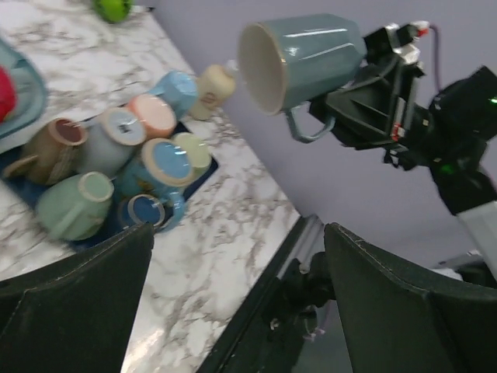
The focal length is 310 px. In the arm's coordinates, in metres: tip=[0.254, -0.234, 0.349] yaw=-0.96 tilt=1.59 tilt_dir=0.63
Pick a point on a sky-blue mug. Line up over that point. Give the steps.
Sky-blue mug: pixel (159, 170)
Spot straight below the gripper: (45, 354)
Gap right in the picture: about 0.027 m
Gap up in the picture: about 0.215 m
Picture right, in the arm's axes = (cos(yaw), sin(yaw)) = (cos(-0.96), sin(-0.96)) = (0.574, -0.819)
Picture up, in the arm's axes = (-sin(yaw), cos(yaw)) = (0.819, 0.574)
Move = gap right * picture right + gap up * picture up = 0.027 * (0.574, -0.819) + 0.215 * (0.819, 0.574) = (0.192, 0.101) m
Target = tip + move = (0.254, -0.234) + (0.192, 0.101) = (0.446, -0.133) m
Distance to move = sqrt(0.192^2 + 0.101^2) = 0.217 m
Lined up to begin with (within 0.02 m)? 0.217 >= 0.02, so no
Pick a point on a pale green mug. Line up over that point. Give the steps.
Pale green mug: pixel (73, 209)
Spot straight below the gripper: (45, 354)
Gap right in the picture: about -0.044 m (measured in the arm's xy plane; from this camera angle, the point appears right of the landing spot)
Gap up in the picture: about 0.139 m
Picture right, in the arm's axes = (cos(yaw), sin(yaw)) = (cos(-0.96), sin(-0.96)) = (0.574, -0.819)
Picture up, in the arm's axes = (-sin(yaw), cos(yaw)) = (0.819, 0.574)
Move = gap right * picture right + gap up * picture up = -0.044 * (0.574, -0.819) + 0.139 * (0.819, 0.574) = (0.089, 0.116) m
Target = tip + move = (0.254, -0.234) + (0.089, 0.116) = (0.343, -0.118) m
Distance to move = sqrt(0.089^2 + 0.116^2) = 0.146 m
Lined up to begin with (within 0.02 m)? 0.146 >= 0.02, so no
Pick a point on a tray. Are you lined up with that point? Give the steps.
Tray: pixel (28, 190)
Spot straight below the gripper: (45, 354)
Gap right in the picture: about -0.097 m
Gap up in the picture: about 0.175 m
Picture right, in the arm's axes = (cos(yaw), sin(yaw)) = (cos(-0.96), sin(-0.96)) = (0.574, -0.819)
Picture up, in the arm's axes = (-sin(yaw), cos(yaw)) = (0.819, 0.574)
Move = gap right * picture right + gap up * picture up = -0.097 * (0.574, -0.819) + 0.175 * (0.819, 0.574) = (0.088, 0.180) m
Target = tip + move = (0.254, -0.234) + (0.088, 0.180) = (0.342, -0.054) m
Distance to move = sqrt(0.088^2 + 0.180^2) = 0.200 m
Lined up (within 0.02 m)? 0.200 >= 0.02, so no
